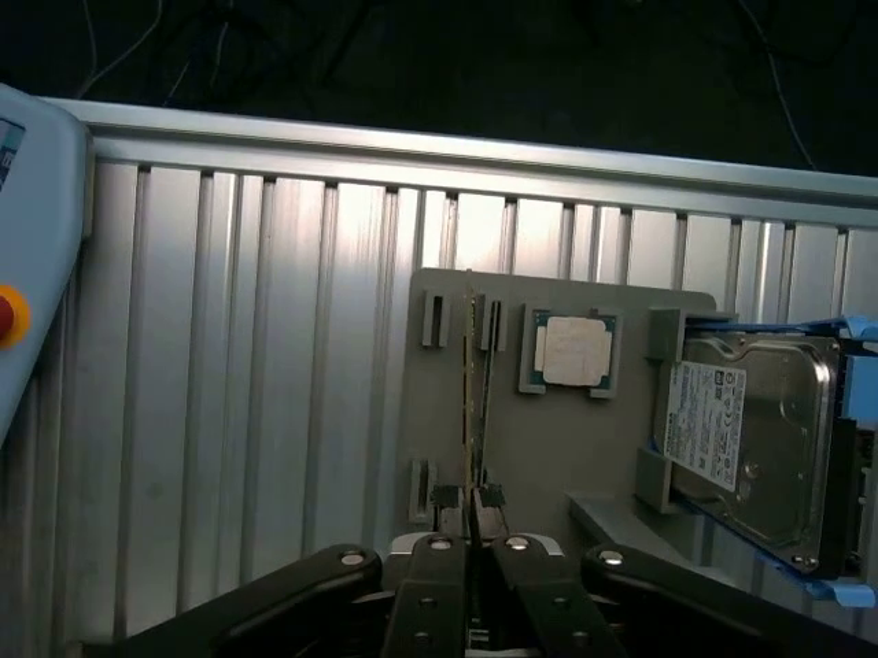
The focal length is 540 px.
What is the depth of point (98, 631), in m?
0.347
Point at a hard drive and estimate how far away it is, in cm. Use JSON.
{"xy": [755, 437], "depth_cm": 25.5}
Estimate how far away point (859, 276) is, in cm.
38.1
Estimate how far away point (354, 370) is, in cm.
35.6
